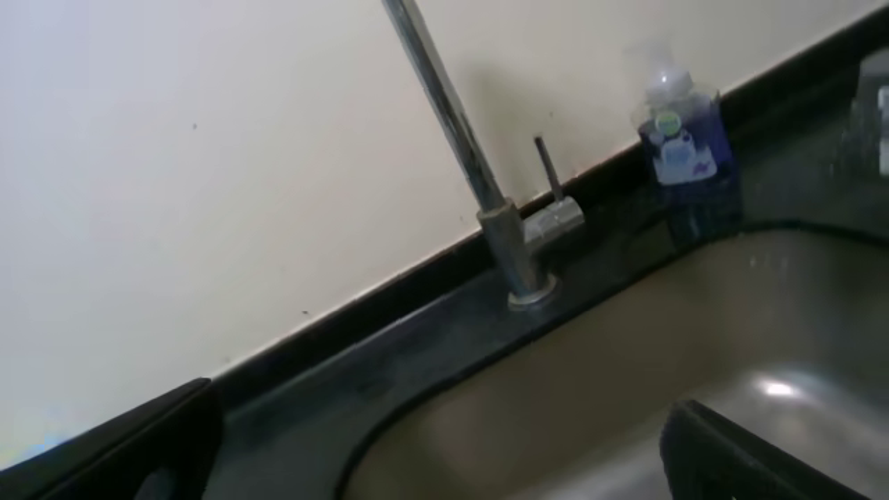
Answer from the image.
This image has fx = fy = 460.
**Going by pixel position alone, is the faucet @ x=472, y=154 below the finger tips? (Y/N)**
N

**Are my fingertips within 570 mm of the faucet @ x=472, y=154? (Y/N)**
Y

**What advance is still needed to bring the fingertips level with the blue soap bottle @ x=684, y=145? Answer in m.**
0.353 m

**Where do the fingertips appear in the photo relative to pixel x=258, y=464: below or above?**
above

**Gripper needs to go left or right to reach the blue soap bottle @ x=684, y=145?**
right

